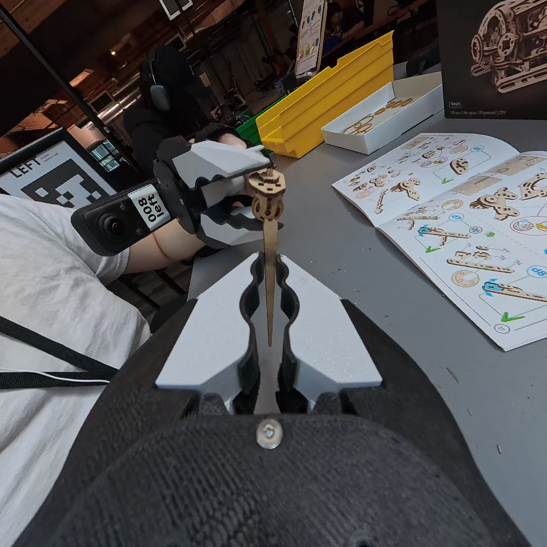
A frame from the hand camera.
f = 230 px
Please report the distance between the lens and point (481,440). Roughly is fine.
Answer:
Depth: 11 centimetres.
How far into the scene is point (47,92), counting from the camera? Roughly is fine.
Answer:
Around 385 centimetres.
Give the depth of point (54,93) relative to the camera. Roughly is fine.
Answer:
Looks like 395 centimetres.
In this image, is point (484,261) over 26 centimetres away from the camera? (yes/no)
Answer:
No.
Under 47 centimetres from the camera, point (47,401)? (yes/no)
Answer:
Yes.
